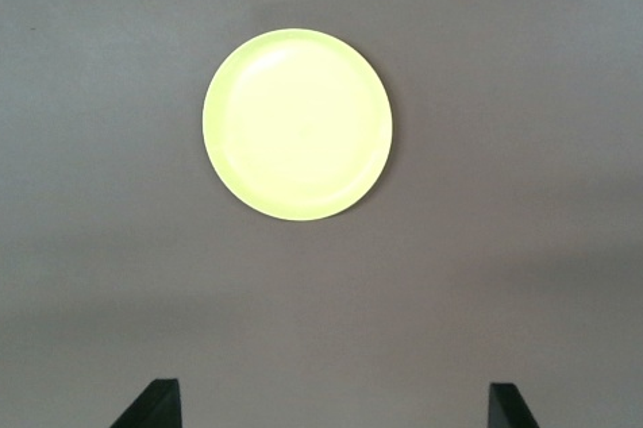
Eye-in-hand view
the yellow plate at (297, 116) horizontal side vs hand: left
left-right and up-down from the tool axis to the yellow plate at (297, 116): left 0.062 meters, then up 0.106 meters
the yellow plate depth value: 0.518 meters
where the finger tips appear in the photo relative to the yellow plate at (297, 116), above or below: below
